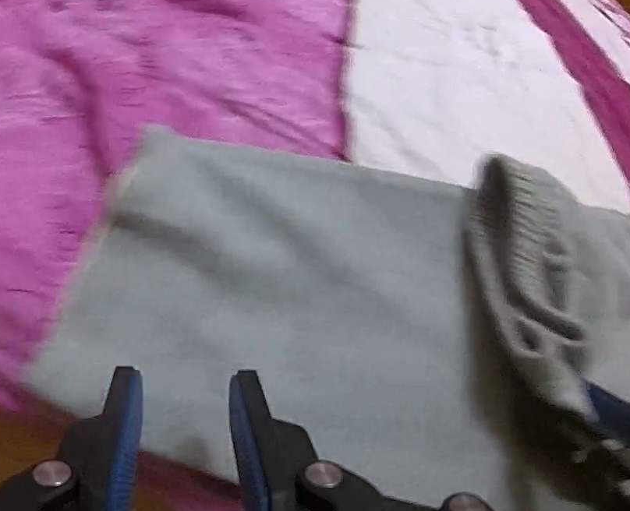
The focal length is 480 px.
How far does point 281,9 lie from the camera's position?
0.35 meters

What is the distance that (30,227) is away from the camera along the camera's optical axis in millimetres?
161

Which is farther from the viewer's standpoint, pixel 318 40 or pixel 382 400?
pixel 318 40

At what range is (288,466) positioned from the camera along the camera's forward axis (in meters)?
0.08

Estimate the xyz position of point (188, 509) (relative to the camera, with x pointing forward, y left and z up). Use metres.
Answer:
(0.150, 0.041, -0.092)

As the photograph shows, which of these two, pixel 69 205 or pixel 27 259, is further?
pixel 69 205

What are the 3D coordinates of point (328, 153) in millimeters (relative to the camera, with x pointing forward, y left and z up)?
(245, -8, 52)

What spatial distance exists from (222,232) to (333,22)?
0.881 ft

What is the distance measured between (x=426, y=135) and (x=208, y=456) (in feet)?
0.75

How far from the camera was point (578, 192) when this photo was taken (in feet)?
1.09

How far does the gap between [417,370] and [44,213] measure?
16.3cm

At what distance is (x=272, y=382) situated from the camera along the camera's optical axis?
164 mm

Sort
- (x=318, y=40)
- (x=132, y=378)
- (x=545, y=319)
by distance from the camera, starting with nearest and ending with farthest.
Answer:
(x=132, y=378) < (x=545, y=319) < (x=318, y=40)

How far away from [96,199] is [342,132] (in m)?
0.14

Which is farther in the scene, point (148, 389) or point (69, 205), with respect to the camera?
point (69, 205)

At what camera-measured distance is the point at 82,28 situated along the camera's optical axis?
25.2 centimetres

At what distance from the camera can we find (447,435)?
0.18 metres

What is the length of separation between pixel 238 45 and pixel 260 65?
2.4cm

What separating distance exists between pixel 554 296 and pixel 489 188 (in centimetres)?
6.4

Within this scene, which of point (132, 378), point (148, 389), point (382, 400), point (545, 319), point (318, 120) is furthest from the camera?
point (318, 120)

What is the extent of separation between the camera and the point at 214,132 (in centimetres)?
22.6

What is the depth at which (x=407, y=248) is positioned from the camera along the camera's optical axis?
0.22 meters

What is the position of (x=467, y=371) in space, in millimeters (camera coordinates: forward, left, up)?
(194, -67, -48)
